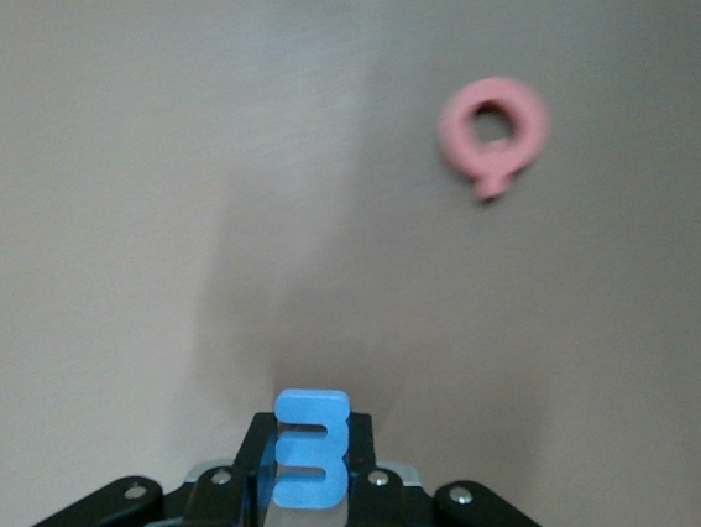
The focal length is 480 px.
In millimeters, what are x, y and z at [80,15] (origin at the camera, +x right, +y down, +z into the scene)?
(-95, -87, 167)

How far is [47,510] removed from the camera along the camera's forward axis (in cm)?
16.7

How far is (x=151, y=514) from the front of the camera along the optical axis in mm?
105

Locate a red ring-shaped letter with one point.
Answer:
(495, 129)

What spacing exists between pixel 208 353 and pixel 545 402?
0.394 ft

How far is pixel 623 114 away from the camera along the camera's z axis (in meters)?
0.169

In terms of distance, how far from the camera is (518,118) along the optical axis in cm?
16.2

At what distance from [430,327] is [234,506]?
0.296 ft

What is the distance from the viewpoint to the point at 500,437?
0.551ft

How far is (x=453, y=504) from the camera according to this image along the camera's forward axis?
4.16 inches

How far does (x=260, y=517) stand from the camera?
12.9 centimetres

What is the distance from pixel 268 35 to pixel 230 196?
0.058 meters

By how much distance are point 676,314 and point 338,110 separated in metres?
0.139

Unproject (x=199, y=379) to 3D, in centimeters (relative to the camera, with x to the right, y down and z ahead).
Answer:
(-5.3, 4.1, 16.7)

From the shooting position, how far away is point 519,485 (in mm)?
168
